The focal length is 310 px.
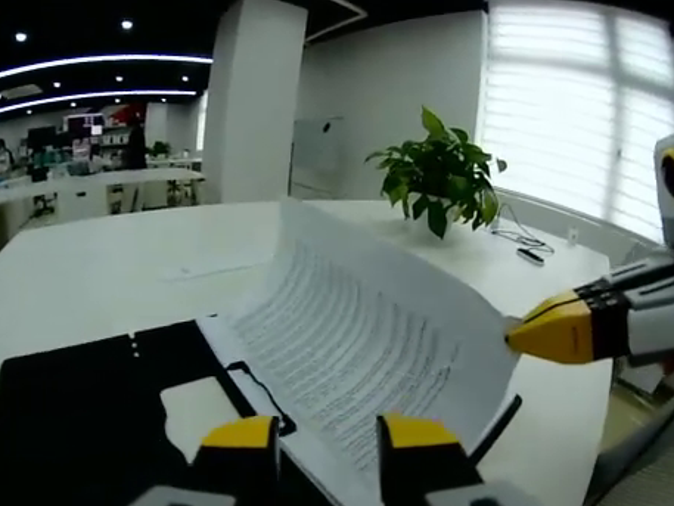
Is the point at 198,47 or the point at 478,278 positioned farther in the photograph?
the point at 198,47

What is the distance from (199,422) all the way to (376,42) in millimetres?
3759

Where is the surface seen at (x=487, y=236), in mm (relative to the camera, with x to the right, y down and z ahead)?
(567, -68, 1076)

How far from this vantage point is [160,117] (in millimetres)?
5708

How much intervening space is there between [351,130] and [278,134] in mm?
883

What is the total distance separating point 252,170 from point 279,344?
2791 millimetres

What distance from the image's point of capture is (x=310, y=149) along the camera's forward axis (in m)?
3.580

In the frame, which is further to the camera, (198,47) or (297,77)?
(198,47)

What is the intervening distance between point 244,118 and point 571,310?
294.5 centimetres

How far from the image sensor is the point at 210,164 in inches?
110.03

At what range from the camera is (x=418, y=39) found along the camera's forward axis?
2536mm

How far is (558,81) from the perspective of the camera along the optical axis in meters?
1.664

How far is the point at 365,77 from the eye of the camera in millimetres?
3101

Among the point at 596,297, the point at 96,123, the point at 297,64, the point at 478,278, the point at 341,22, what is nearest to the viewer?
the point at 596,297

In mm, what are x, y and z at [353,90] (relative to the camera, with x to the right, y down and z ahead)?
(194, -1879, 3242)

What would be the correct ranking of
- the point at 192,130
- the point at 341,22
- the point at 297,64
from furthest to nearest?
the point at 192,130
the point at 341,22
the point at 297,64

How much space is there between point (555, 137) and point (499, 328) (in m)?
2.465

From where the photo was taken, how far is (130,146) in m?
3.432

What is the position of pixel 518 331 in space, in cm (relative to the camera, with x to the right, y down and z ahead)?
(9.4, 3.9, 13.7)

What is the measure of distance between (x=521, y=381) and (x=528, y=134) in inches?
93.70

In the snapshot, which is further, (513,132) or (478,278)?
(513,132)

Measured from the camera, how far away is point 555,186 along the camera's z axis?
1.885 meters

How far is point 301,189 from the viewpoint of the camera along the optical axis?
399.6 centimetres
